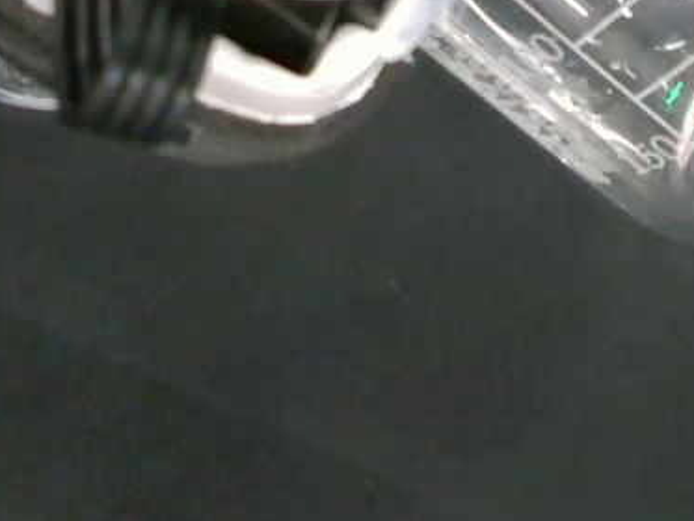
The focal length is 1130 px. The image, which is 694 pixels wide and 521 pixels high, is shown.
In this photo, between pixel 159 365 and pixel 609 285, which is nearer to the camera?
pixel 159 365

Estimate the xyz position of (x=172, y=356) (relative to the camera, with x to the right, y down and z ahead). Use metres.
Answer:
(-0.040, 0.022, 0.264)

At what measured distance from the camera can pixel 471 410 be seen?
0.957ft

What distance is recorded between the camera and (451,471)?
0.288m

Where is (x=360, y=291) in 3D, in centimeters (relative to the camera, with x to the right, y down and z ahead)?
(0.3, 0.8, 28.4)

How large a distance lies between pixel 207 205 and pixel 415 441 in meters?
0.078

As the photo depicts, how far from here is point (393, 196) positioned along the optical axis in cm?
29.0

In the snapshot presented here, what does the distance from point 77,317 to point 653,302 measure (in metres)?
0.159

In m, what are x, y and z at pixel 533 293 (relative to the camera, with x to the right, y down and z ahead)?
(0.050, 0.009, 0.303)

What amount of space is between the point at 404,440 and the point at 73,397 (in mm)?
81

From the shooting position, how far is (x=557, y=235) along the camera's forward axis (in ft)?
1.010

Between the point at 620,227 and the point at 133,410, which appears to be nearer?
the point at 133,410

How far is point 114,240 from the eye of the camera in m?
0.262

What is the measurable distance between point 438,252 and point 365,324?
0.028 meters

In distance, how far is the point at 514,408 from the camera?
0.297 meters

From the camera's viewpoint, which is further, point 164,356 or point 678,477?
point 678,477

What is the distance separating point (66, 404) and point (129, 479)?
0.022 m

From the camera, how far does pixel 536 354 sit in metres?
0.301

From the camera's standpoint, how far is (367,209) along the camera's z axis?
287 millimetres

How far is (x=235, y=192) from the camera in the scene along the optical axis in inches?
10.78

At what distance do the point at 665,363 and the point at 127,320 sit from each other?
5.94 inches
